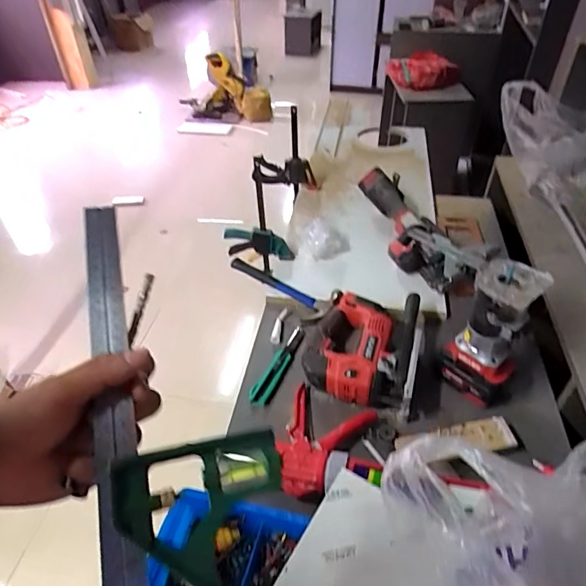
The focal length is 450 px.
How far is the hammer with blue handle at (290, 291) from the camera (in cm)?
101.7
